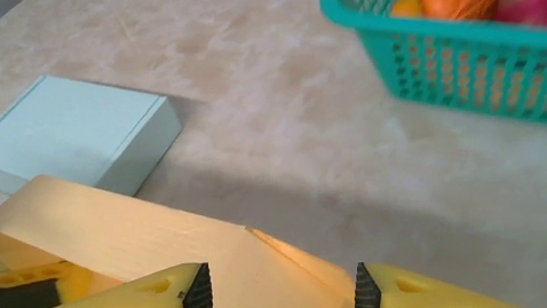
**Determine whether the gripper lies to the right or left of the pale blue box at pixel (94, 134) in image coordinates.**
right

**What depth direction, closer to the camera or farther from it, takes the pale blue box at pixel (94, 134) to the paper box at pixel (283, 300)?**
closer

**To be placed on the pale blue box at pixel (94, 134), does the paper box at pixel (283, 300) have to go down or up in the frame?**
up

